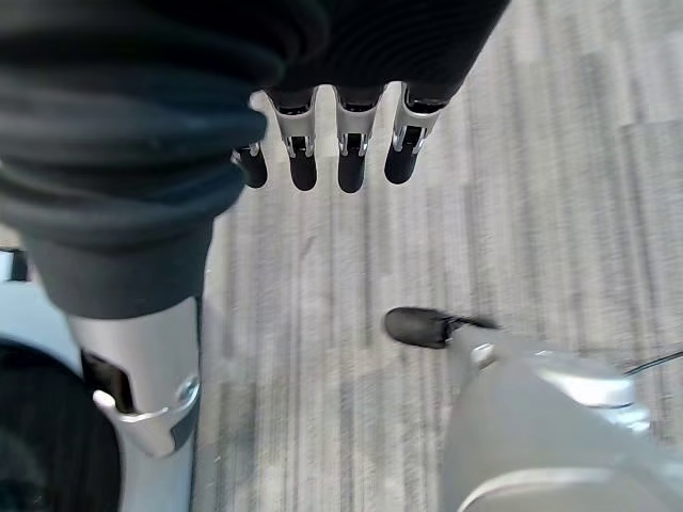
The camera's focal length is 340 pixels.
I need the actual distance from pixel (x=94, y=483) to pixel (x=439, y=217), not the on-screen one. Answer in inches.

24.0

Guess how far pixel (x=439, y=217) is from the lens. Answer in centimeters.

59.4

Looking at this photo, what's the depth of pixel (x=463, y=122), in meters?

0.611

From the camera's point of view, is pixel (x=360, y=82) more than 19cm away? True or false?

False.

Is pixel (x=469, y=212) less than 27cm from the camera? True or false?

False.

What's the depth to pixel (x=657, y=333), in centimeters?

50.5

